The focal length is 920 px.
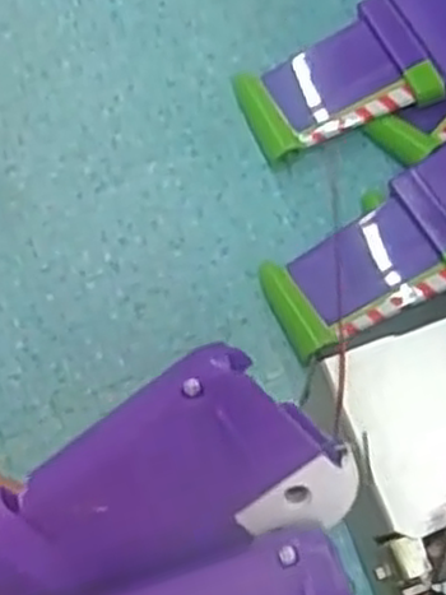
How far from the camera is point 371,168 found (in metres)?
0.33

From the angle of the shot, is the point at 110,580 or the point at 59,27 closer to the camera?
the point at 110,580

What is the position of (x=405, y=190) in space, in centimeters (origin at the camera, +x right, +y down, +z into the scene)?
(6.2, -3.6, 30.9)

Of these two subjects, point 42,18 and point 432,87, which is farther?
point 42,18

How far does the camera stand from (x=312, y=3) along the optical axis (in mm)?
347

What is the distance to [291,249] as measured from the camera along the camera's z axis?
0.32 metres

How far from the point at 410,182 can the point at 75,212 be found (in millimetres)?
117

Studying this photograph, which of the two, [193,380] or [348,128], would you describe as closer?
[193,380]

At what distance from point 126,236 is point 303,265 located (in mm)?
63

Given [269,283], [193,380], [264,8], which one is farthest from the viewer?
[264,8]

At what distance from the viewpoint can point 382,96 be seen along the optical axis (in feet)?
1.05

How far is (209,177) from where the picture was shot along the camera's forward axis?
328 mm

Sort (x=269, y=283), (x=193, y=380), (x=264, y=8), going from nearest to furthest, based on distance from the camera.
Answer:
(x=193, y=380) < (x=269, y=283) < (x=264, y=8)

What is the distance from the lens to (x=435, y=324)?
0.755ft

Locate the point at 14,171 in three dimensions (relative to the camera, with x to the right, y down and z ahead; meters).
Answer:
(-0.074, -0.045, 0.332)

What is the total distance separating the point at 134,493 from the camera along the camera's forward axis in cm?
19.5

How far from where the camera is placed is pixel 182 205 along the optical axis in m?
0.33

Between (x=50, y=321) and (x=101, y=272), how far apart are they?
2.4 centimetres

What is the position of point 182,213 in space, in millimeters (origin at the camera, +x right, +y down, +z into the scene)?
(-14, -30, 325)

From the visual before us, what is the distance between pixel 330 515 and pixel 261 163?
0.16 metres

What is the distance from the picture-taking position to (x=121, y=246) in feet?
1.06

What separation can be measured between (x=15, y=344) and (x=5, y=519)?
121mm

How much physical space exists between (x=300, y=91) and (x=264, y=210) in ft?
0.15
